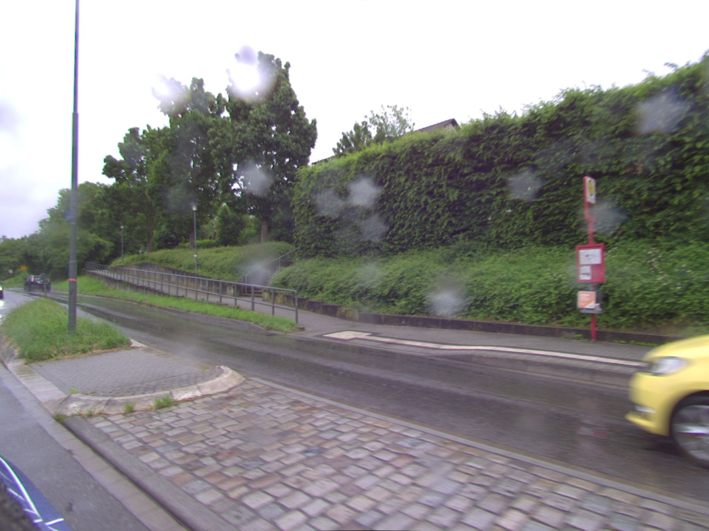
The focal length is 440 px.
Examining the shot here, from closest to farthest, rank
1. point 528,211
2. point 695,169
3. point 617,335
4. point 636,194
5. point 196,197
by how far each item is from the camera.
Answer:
point 617,335 → point 695,169 → point 636,194 → point 528,211 → point 196,197

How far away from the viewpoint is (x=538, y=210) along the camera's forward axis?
12.1 m

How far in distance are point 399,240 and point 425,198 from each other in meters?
1.82

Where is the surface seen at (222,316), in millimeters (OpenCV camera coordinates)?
(-4273, 1614, 14514)

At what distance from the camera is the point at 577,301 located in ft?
31.2

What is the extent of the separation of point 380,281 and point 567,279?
544 centimetres

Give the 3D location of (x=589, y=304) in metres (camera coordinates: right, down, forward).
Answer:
(4.60, 0.74, 8.51)

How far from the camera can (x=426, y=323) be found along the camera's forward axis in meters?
11.7

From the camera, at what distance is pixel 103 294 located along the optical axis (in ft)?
103

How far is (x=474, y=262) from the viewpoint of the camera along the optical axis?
12864 millimetres

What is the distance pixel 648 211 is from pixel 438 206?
5.95 metres

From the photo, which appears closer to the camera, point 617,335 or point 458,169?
point 617,335

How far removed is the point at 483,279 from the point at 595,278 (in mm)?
2938

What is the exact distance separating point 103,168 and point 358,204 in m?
31.1

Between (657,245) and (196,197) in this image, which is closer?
(657,245)

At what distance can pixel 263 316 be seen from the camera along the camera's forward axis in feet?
43.4

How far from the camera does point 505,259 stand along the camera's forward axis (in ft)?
39.4

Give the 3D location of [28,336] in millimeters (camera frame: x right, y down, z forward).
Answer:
(-6052, 1281, 8428)

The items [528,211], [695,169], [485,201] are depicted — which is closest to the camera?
[695,169]

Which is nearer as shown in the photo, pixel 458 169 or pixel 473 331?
pixel 473 331

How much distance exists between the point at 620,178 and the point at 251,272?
16675mm

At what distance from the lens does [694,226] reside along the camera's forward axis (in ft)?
30.8

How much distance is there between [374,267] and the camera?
1536 centimetres
